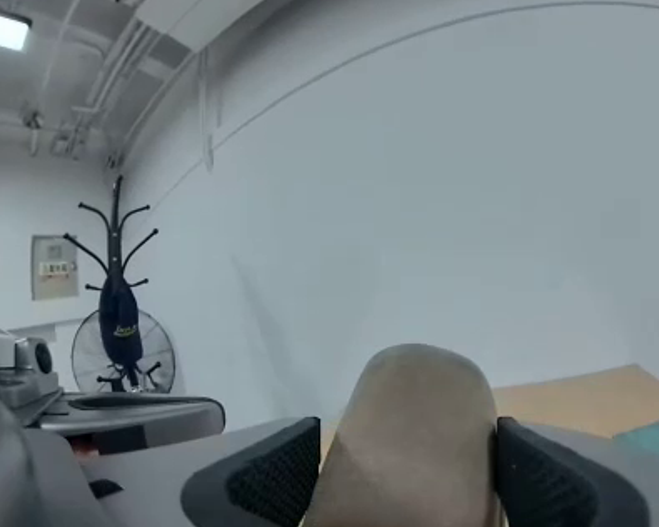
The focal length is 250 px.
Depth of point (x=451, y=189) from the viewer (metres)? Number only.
0.79
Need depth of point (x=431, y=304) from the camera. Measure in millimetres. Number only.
813
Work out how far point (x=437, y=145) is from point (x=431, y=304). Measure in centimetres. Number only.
57
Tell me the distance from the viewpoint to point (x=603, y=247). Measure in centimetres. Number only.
50
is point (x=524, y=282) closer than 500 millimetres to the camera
No.
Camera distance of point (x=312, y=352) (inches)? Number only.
43
